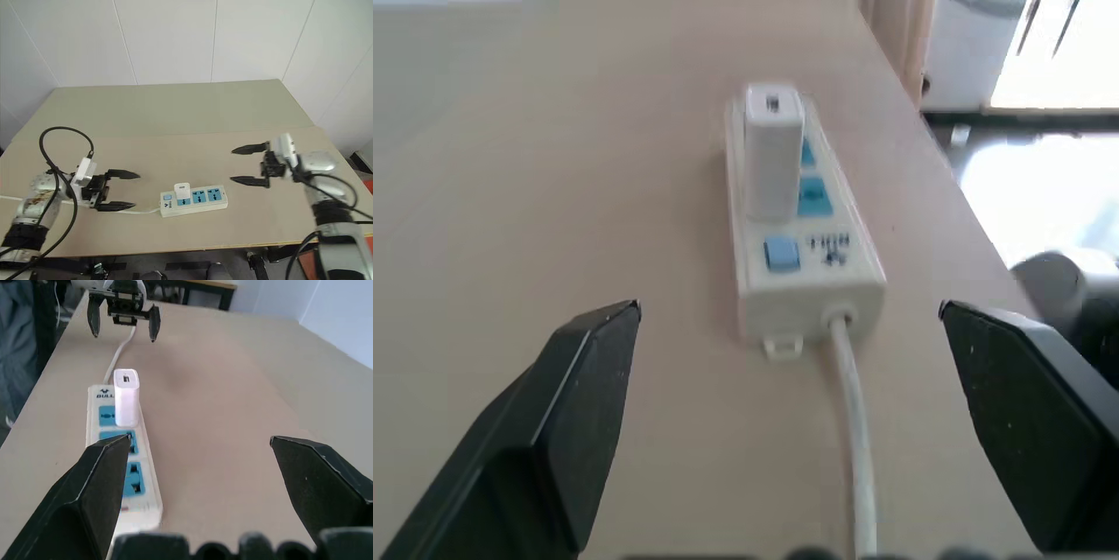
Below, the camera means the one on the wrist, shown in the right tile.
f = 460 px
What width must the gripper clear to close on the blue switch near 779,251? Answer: Approximately 0.5 in.
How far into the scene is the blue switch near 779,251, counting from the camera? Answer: Approximately 7.0 in.
